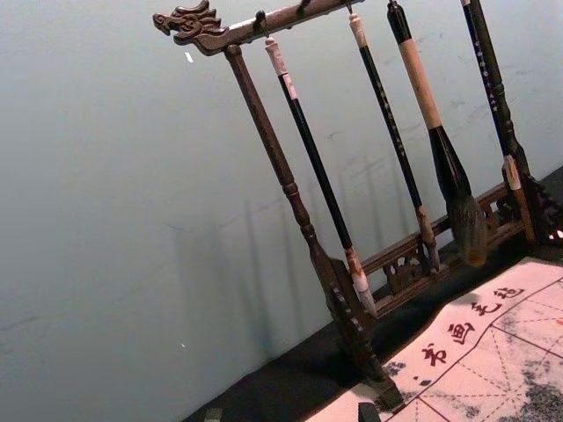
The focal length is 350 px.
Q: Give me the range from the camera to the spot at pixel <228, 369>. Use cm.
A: ~39 cm
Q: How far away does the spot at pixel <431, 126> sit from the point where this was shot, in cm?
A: ~29 cm
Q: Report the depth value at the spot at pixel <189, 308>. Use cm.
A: ~37 cm
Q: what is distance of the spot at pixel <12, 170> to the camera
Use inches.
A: ~12 in
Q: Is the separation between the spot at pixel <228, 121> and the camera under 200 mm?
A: nope
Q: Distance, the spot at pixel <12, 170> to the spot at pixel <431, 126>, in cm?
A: ~37 cm
